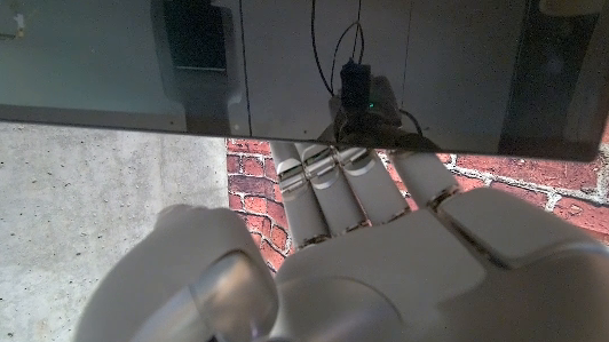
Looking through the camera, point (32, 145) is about 63.9 centimeters away.
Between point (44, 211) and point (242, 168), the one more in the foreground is point (44, 211).
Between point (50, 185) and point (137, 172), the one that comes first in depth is point (50, 185).
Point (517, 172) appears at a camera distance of 41.1 centimeters.
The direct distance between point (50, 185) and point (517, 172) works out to 102.2 centimeters.
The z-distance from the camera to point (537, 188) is 39.7 centimeters.
